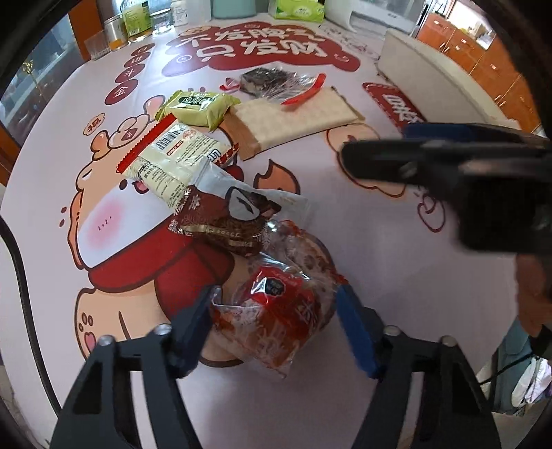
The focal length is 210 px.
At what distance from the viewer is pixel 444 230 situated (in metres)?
0.155

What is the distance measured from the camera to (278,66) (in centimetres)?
21.2

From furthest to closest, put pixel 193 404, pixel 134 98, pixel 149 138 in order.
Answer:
1. pixel 134 98
2. pixel 149 138
3. pixel 193 404

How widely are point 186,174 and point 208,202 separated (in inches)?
1.22

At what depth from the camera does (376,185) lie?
0.160 metres

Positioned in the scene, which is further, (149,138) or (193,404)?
(149,138)

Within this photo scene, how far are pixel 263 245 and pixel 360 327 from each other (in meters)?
0.070

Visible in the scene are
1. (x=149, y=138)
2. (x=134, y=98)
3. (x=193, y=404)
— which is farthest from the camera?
(x=134, y=98)

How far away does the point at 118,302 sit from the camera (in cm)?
11.2

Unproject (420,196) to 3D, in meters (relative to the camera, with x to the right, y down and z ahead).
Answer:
(0.136, -0.036, 0.163)

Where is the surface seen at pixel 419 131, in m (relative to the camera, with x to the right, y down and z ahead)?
(0.108, -0.077, 0.118)

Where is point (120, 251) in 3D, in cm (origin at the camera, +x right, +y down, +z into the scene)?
(-11.2, 1.2, 12.3)

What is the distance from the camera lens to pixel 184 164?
0.132 metres

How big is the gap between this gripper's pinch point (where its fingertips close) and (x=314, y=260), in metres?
0.031

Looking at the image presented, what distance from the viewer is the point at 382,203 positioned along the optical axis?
0.155m

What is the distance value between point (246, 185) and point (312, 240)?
54mm

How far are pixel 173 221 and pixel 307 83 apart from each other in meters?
0.183

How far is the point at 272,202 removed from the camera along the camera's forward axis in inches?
4.97

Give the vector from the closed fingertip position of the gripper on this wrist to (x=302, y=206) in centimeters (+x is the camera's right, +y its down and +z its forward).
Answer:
(1.8, -5.3, 0.8)

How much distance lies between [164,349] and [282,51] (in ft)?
1.196

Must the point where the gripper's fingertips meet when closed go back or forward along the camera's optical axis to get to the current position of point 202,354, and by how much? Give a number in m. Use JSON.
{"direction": "back", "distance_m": 0.021}

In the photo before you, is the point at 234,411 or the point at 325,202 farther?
the point at 325,202

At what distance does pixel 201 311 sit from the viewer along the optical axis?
8.6 centimetres

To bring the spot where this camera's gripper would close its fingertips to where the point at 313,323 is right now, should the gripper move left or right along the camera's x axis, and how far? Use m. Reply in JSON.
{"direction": "right", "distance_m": 0.020}

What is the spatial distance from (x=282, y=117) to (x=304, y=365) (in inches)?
7.24

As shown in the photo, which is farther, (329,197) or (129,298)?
(329,197)

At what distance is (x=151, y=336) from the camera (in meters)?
0.066
